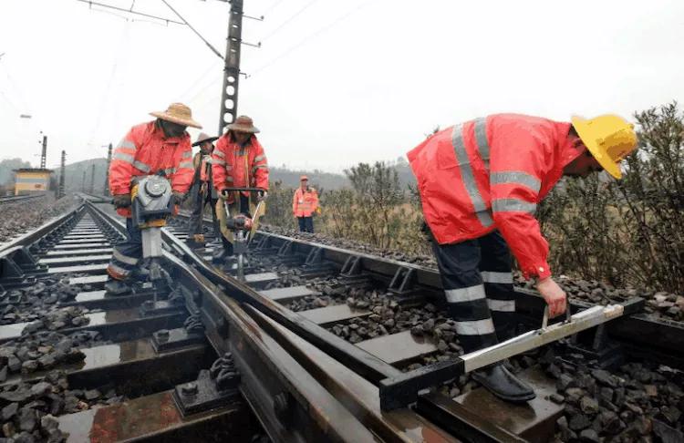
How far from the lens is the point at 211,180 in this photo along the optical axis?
7.48 meters

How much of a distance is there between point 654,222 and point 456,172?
348 centimetres

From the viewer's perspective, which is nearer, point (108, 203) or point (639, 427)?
point (639, 427)

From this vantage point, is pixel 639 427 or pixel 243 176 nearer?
pixel 639 427

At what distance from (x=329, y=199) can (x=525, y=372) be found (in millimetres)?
10952

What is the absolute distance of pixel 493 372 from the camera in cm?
227

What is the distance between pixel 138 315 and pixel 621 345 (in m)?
3.58

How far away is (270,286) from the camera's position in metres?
4.73

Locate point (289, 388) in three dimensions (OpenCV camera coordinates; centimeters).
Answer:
(-22, 71, 180)

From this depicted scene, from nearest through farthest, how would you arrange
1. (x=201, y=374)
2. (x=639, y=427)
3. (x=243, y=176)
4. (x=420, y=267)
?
(x=639, y=427) → (x=201, y=374) → (x=420, y=267) → (x=243, y=176)

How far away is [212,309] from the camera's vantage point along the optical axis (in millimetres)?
3049

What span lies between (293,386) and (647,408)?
73.8 inches

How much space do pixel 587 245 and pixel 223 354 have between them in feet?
15.3

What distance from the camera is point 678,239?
4.23 metres

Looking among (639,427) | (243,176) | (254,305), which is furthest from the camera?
(243,176)

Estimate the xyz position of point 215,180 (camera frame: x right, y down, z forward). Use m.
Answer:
(-1.66, -0.54, 5.56)

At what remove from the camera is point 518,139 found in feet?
6.91

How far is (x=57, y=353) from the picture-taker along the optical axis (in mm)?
2543

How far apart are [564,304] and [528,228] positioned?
411 mm

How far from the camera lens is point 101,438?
185 centimetres

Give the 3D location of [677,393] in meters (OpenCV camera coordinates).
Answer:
(1.82, 0.94, 2.31)

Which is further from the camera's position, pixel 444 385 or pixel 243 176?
pixel 243 176

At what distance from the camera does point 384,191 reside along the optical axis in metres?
10.1
